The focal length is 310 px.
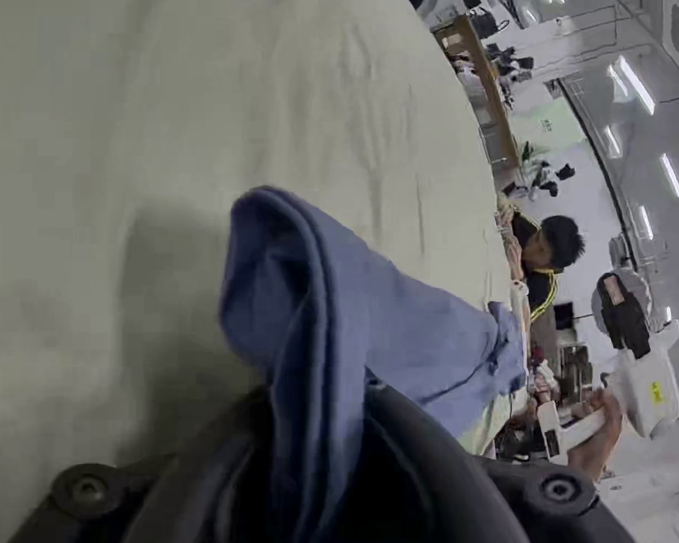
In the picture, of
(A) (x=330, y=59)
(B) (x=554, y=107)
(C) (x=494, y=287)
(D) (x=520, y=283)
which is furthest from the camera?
(B) (x=554, y=107)

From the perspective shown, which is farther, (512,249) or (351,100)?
(512,249)

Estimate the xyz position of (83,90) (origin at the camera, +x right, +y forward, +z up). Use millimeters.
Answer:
(-84, 67, 56)

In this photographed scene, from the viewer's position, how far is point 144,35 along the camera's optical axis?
8.3 centimetres

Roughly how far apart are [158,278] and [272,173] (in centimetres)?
7.9

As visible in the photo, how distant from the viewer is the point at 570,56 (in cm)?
440.3

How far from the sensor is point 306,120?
17.5cm

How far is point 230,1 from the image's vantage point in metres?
0.122

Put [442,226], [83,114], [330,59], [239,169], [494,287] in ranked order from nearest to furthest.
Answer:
[83,114], [239,169], [330,59], [442,226], [494,287]

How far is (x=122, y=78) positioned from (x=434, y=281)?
0.323 meters

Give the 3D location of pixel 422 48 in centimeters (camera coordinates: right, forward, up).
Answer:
(20.8, 59.8, 51.9)

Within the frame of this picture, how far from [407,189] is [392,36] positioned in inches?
11.89

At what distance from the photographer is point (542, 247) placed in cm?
110.9

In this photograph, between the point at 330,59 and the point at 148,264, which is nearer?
the point at 148,264

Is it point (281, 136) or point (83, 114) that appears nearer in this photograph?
point (83, 114)

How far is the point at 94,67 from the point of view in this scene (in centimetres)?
6.9

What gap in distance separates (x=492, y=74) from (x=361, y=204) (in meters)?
1.853

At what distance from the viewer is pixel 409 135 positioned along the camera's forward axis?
0.345m

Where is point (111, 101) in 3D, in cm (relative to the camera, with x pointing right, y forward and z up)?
(-8.0, 7.8, 5.7)

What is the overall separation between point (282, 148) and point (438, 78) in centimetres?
69.4

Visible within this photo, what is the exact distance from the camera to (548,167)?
11.627 feet

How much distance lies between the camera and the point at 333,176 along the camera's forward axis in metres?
0.195
